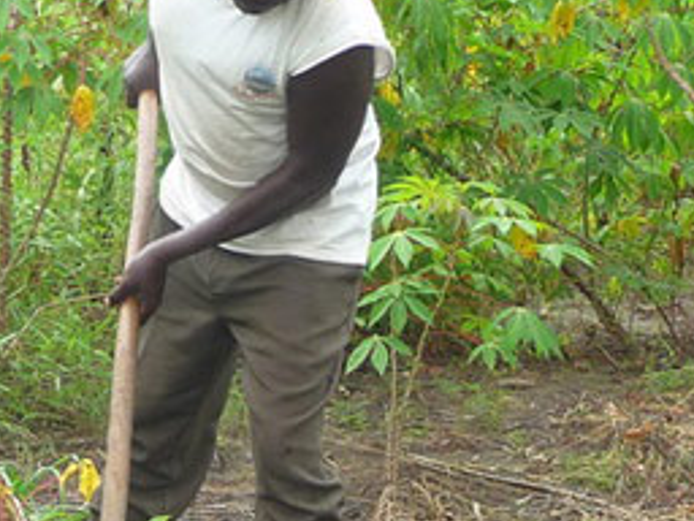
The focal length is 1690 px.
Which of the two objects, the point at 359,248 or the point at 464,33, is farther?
the point at 464,33

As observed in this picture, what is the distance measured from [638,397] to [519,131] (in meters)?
0.86

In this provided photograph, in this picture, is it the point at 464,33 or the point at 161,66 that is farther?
the point at 464,33

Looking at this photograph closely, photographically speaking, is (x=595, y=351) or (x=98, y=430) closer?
(x=98, y=430)

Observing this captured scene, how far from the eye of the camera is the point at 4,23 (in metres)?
3.94

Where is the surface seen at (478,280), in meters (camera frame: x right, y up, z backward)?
(0.31, -0.05, -3.96)

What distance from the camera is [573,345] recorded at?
219 inches

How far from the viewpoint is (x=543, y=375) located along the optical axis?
5.37 metres

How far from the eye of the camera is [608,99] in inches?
197

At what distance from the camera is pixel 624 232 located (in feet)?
17.3

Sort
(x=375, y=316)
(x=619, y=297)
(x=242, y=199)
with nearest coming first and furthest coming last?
(x=242, y=199) < (x=375, y=316) < (x=619, y=297)

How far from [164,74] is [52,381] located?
1837mm

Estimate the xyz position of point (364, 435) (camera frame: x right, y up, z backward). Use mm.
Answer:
(48, -482, -4655)

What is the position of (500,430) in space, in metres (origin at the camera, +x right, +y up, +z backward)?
(0.43, -0.48, -4.84)

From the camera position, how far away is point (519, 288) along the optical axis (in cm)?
529

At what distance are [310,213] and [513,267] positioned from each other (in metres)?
2.18

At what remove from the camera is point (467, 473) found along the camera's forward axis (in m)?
4.38

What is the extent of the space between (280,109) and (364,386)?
2.45m

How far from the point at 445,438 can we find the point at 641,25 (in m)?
1.28

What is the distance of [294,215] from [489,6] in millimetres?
2173

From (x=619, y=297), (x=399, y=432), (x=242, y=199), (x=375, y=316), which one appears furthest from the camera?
(x=619, y=297)

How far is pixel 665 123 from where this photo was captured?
499 cm

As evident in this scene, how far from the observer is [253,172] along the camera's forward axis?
2.84 meters
